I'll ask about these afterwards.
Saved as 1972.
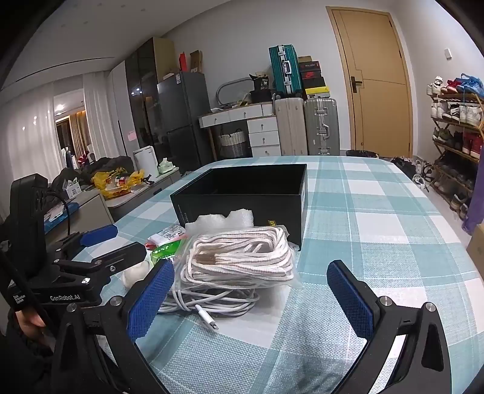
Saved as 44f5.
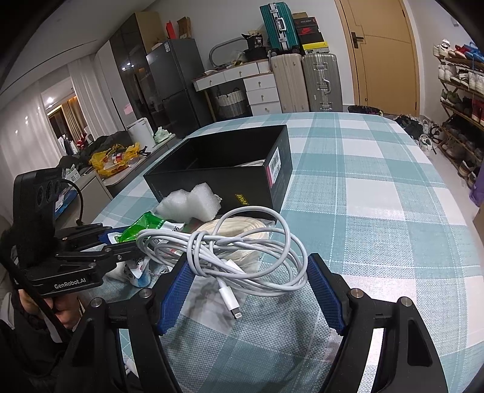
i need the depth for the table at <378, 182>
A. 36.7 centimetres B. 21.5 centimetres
B
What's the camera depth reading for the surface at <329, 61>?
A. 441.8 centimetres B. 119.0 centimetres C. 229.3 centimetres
B
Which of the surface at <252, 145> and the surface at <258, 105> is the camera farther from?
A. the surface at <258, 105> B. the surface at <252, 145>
A
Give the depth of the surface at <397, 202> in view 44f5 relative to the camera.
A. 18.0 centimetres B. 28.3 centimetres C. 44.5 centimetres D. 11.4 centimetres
A
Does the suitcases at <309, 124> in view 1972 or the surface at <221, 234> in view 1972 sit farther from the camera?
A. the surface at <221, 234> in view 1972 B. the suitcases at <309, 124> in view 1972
B
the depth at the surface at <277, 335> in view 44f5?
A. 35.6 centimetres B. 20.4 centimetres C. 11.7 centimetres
C
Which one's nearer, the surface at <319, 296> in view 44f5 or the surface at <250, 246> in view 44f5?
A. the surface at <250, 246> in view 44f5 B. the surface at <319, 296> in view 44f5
B
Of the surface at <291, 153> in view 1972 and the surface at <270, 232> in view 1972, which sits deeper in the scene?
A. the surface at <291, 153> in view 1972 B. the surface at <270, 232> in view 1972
A
